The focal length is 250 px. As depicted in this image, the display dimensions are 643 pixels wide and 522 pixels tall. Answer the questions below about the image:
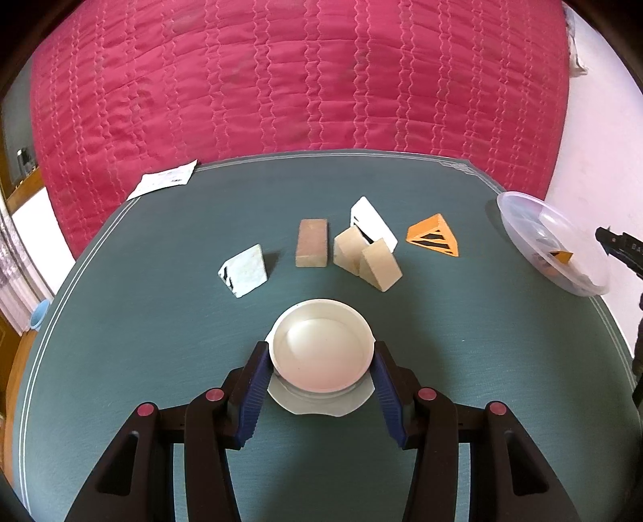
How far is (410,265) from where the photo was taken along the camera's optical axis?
22.4 centimetres

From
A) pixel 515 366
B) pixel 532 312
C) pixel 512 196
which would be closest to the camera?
pixel 515 366

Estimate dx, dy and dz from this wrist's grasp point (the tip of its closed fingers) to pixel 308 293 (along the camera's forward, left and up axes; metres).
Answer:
(0.070, 0.010, 0.025)

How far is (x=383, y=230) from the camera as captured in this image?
0.775 feet

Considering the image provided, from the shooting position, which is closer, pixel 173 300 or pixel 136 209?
pixel 173 300

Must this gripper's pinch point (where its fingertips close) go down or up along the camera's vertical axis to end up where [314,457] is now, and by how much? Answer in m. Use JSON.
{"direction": "down", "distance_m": 0.065}

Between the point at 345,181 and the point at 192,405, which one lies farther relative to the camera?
the point at 345,181

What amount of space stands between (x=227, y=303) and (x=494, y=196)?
0.460 metres

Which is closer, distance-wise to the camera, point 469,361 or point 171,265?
point 469,361

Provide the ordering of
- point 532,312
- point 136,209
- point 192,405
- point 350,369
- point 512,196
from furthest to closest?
point 136,209 → point 512,196 → point 532,312 → point 350,369 → point 192,405

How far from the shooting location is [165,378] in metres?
0.144

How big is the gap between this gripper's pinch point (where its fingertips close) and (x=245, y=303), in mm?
90

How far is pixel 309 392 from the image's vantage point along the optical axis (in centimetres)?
9.8

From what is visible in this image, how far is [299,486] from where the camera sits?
102 millimetres

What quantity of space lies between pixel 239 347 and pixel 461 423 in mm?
147

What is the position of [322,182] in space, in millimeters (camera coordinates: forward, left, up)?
(352, -1, 150)

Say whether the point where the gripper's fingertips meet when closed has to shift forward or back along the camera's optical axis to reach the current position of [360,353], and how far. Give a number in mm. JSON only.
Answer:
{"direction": "back", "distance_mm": 20}

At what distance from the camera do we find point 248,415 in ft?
0.237

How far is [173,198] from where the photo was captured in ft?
1.132

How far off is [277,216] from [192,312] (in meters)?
0.155

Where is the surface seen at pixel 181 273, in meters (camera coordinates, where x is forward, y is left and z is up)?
(0.221, 0.141, 0.009)

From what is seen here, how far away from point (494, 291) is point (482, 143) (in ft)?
1.766

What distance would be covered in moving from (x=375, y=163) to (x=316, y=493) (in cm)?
47.4

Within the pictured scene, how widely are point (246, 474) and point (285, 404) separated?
2.12 inches

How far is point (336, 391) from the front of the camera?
0.318ft

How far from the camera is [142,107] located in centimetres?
32.4

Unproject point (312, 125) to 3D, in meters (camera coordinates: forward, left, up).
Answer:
(0.444, 0.019, 0.327)
